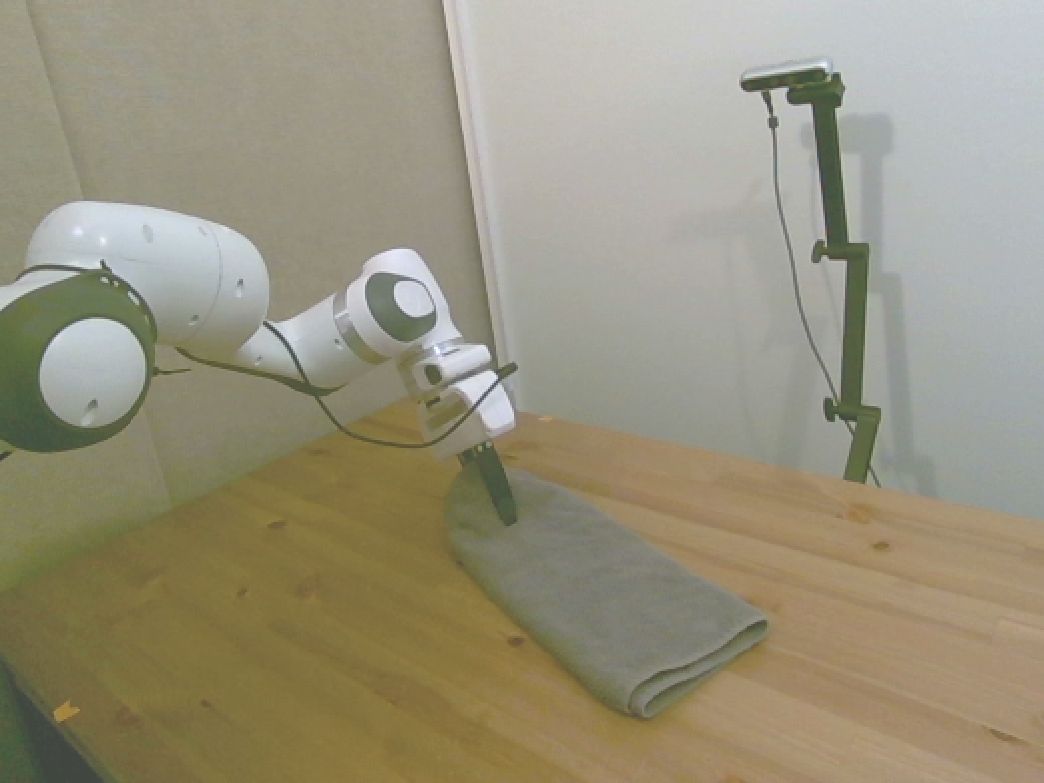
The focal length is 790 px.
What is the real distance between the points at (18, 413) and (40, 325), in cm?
5.2
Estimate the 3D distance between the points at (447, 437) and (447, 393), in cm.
8.8
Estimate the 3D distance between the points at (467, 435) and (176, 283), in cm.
39.6
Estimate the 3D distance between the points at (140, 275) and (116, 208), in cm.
5.5
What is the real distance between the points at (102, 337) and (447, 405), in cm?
48.1
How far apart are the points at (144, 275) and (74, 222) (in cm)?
5.8
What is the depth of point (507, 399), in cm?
86.6
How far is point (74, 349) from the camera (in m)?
0.470
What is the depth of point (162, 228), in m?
0.597
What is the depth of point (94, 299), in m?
0.494
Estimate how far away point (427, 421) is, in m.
0.995
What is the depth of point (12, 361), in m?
0.450
